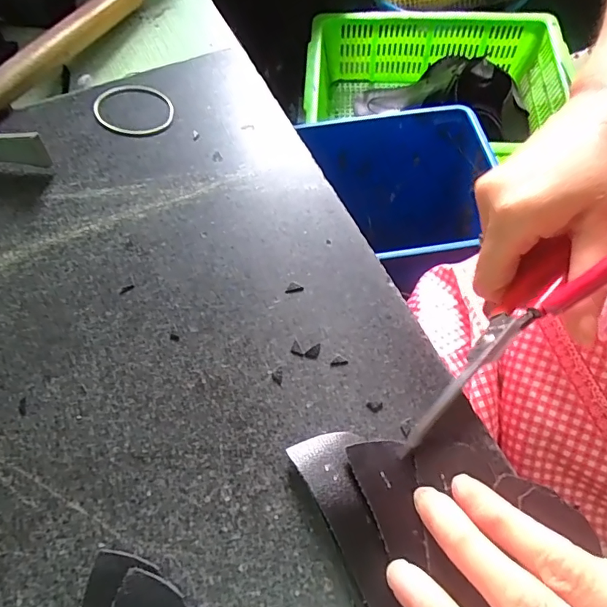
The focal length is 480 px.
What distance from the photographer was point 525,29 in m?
0.964

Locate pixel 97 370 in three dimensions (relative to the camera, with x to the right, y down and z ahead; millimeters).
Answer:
(-103, 33, 238)

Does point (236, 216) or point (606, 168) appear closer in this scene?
point (606, 168)

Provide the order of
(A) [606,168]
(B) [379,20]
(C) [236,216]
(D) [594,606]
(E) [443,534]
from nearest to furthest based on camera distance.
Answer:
(D) [594,606]
(E) [443,534]
(A) [606,168]
(C) [236,216]
(B) [379,20]

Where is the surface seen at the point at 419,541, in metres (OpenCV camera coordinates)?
(0.048, 0.098, 0.195)

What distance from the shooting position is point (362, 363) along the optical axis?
238 millimetres

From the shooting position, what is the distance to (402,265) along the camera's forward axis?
0.616 meters

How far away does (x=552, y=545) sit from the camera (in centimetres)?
17.2

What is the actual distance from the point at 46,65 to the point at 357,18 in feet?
2.572

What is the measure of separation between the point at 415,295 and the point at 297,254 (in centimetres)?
15.4

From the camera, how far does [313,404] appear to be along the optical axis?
0.748 ft

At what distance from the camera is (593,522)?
29.4cm

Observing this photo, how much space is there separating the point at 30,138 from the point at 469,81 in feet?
2.821

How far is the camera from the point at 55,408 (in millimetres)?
228

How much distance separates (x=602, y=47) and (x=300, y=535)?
0.296m

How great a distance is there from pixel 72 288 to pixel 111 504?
0.387 feet

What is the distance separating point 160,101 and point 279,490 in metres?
0.267

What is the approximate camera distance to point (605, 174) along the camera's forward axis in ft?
0.726

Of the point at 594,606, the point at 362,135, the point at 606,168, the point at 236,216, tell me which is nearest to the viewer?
the point at 594,606

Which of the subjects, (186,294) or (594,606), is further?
(186,294)

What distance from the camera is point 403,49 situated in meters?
1.013

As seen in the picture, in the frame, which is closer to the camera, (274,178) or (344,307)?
(344,307)

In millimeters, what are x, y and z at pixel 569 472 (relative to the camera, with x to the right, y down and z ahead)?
(164, 104, 292)
